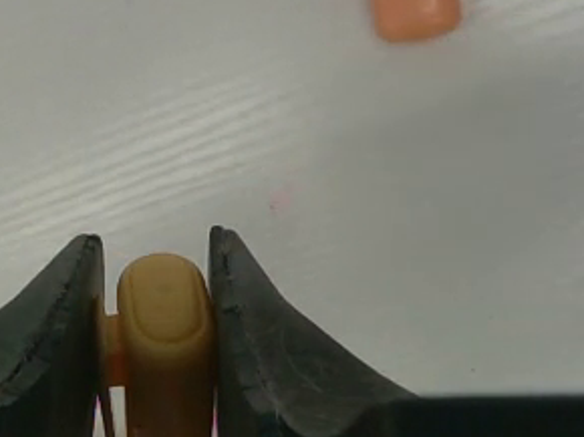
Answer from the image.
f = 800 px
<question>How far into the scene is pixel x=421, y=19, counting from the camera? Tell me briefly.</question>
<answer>Somewhere near 0.223 meters.</answer>
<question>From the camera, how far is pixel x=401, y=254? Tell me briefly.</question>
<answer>The depth is 0.251 meters.</answer>
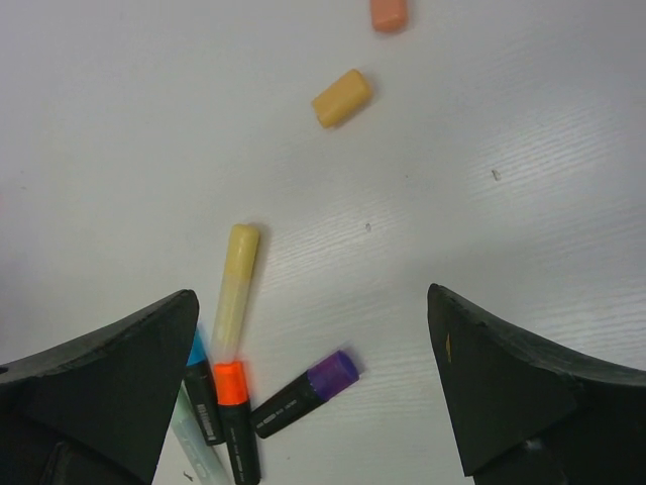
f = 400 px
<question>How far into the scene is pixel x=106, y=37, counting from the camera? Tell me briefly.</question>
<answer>Somewhere near 0.380 meters.</answer>
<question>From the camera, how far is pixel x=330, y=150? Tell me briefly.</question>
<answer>The depth is 0.299 meters.</answer>
